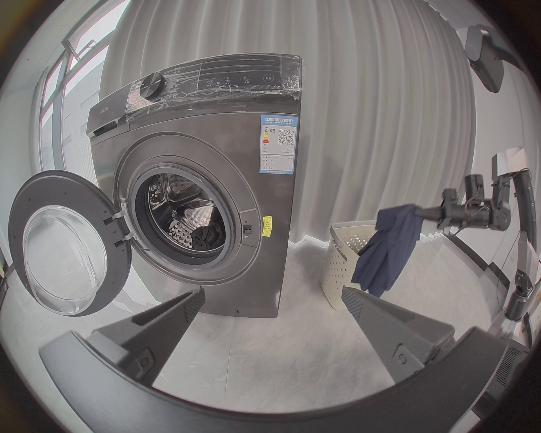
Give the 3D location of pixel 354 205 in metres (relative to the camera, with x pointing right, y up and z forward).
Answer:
(0.581, 0.076, 0.921)

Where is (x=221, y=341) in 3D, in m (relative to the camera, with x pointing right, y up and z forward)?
(-0.196, -0.501, 0.456)

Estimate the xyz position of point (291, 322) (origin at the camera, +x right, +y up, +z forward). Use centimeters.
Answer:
(9.5, -46.4, 55.1)

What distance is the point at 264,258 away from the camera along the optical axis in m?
0.382

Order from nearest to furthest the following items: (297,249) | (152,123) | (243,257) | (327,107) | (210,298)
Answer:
(152,123) < (243,257) < (210,298) < (327,107) < (297,249)

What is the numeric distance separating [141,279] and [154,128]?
23.54 inches

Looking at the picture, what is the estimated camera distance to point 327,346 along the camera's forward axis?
44.2 cm

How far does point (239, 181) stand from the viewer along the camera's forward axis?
0.294 m

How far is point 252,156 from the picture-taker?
0.266m

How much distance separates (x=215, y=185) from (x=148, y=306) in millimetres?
739

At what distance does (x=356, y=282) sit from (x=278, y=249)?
0.311 m

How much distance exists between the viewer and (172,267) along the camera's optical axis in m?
0.423

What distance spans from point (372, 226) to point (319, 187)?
41.5 centimetres

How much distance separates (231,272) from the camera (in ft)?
1.373

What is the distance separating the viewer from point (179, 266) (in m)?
0.415

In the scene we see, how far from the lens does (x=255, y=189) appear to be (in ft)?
0.976

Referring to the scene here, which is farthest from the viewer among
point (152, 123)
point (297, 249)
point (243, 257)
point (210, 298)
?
point (297, 249)

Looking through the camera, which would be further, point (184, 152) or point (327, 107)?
point (327, 107)

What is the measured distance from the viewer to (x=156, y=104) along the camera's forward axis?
0.200 metres

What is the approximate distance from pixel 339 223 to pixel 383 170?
2.021 feet

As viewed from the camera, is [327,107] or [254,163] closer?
[254,163]

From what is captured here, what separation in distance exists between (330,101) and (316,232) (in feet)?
2.920

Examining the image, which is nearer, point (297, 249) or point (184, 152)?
point (184, 152)
